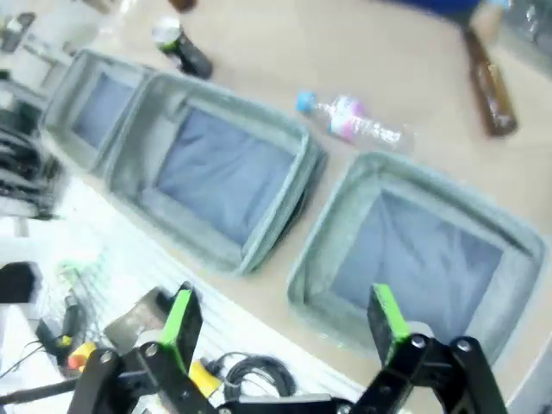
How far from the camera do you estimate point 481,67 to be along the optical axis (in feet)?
1.16

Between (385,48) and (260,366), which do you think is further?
(260,366)

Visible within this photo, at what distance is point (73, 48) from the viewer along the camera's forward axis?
159.9 cm

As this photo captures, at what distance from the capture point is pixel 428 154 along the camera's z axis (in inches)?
15.94

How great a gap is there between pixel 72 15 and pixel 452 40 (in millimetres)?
2236

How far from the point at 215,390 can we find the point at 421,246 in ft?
1.56

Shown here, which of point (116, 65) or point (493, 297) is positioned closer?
point (493, 297)

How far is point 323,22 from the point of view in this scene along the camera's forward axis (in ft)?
1.58

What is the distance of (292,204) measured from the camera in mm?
390

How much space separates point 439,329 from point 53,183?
237.5 cm

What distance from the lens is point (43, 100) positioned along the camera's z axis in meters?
1.57

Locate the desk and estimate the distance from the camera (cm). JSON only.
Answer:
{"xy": [285, 52], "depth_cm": 49.5}

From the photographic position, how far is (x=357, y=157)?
0.35m

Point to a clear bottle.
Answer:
(354, 121)

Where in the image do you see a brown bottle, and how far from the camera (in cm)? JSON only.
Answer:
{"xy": [487, 82], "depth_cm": 34.7}

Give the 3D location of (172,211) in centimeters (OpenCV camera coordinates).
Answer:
(-17.6, -0.3, 50.6)

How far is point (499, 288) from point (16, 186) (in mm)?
2501

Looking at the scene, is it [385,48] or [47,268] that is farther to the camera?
[47,268]

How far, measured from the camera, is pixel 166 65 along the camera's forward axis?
57.7cm

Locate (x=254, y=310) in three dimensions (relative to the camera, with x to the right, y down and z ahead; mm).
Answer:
(-34, 147, 455)

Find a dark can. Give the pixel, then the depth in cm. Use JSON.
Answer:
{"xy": [181, 47], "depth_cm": 44.2}
